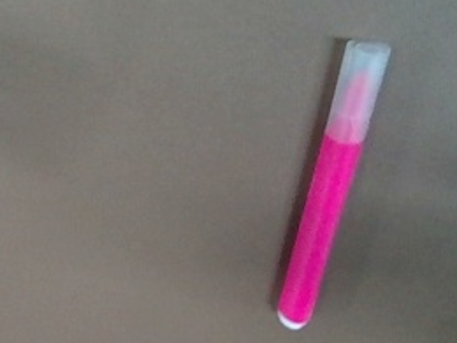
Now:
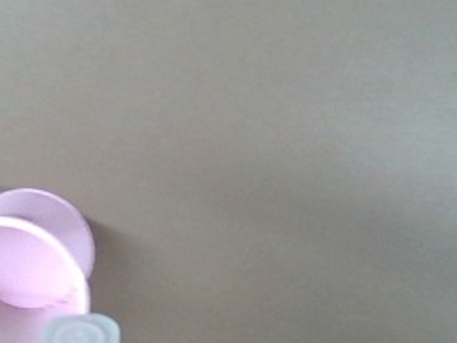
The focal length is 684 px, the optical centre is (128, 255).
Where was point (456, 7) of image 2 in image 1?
out of view
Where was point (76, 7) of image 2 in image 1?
out of view
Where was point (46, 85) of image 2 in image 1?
out of view
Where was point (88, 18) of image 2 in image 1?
out of view
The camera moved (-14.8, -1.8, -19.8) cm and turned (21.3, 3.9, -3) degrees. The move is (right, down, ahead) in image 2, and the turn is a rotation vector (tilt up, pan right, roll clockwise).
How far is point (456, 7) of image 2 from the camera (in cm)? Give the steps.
In image 1: out of view, so can't triangulate
Estimated depth ≈ 40.4 cm
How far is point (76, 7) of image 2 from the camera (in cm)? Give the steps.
In image 1: out of view, so can't triangulate
Estimated depth ≈ 40.7 cm
